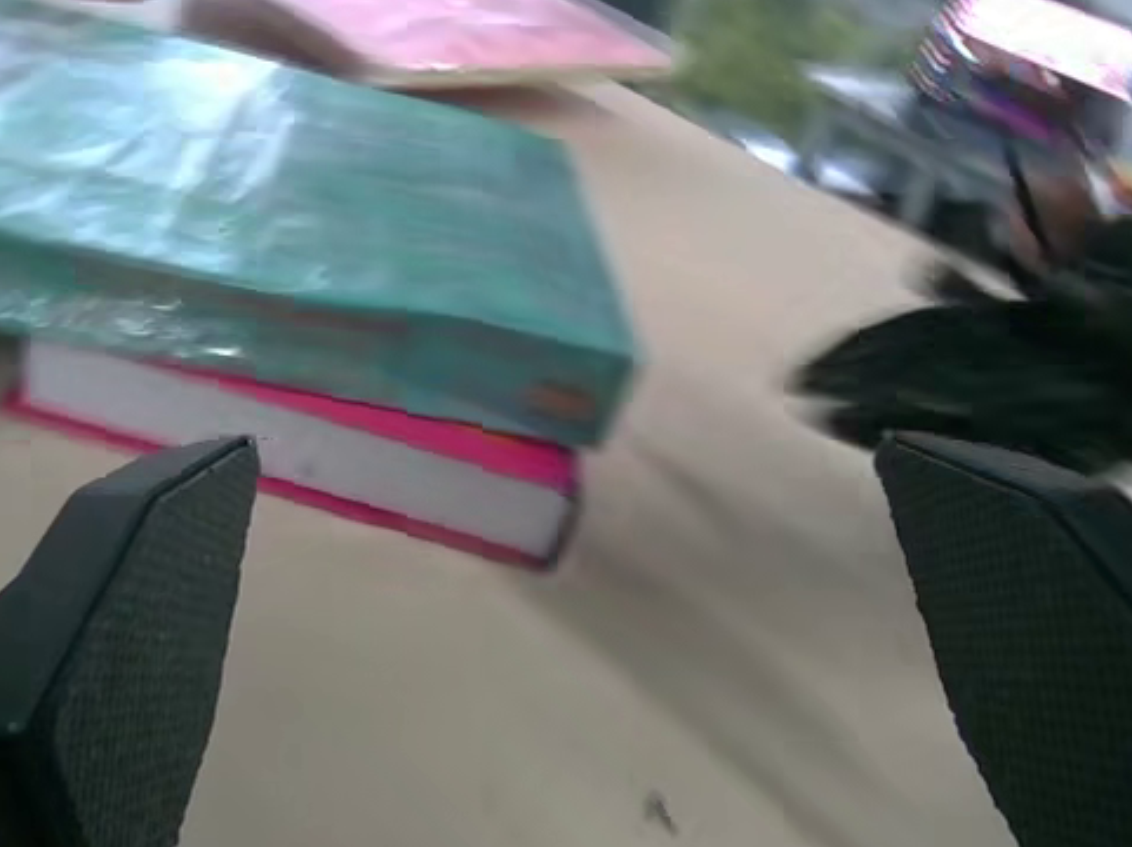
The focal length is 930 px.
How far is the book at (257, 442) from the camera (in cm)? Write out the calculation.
Physical span ~ 14.5 cm
Endpoints: (18, 389), (574, 513)
Span in pixels = sqrt((574 - 18)**2 + (513 - 389)**2) = 570 px
Depth = focal length * physical span / span in pixels = 930 * 14.5 / 570 = 23.7 cm
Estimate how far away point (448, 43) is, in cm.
44.3
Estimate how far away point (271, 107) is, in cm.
30.4
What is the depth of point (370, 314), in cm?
22.0
